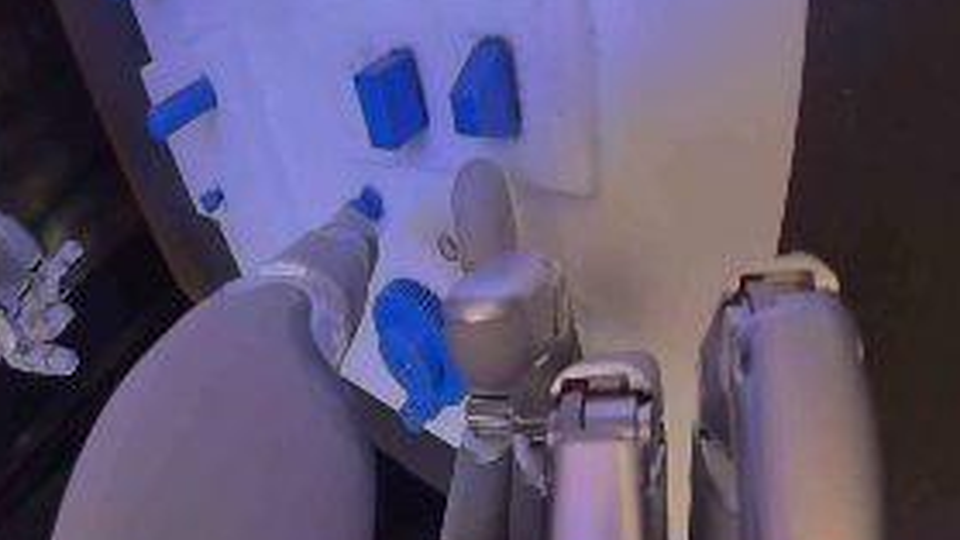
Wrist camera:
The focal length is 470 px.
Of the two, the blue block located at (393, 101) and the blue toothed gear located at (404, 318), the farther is the blue toothed gear.
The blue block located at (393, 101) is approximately 2.0 cm in width.
